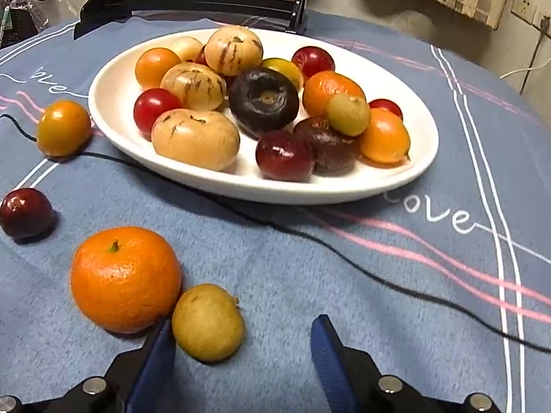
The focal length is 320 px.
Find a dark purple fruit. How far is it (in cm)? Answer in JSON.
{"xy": [284, 155], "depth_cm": 16.1}
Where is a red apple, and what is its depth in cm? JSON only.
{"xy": [310, 58], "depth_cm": 23.9}
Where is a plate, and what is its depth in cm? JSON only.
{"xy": [115, 89], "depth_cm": 20.8}
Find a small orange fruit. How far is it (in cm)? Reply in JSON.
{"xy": [123, 271], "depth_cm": 10.7}
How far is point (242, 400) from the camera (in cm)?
10.8
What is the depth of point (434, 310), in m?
0.132
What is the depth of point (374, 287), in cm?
14.1
